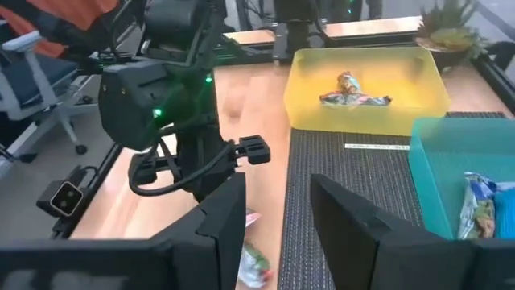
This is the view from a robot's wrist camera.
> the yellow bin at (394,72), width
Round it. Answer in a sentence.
The physical width of the yellow bin at (394,72) comes out to 0.26 m.
